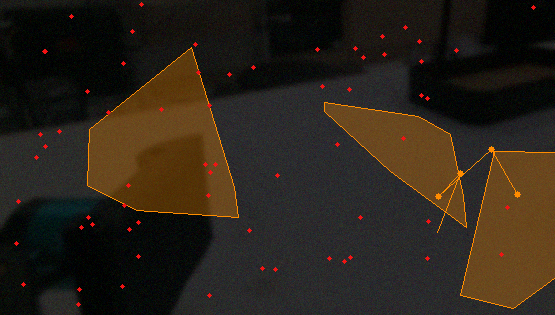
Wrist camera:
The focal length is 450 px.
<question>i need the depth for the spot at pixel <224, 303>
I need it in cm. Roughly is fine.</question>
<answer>~19 cm.</answer>
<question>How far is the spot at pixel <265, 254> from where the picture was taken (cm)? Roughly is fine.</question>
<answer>~22 cm.</answer>
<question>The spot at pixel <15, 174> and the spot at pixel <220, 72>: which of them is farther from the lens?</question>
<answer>The spot at pixel <220, 72>.</answer>
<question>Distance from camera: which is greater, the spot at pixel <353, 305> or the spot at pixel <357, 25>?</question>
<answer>The spot at pixel <357, 25>.</answer>
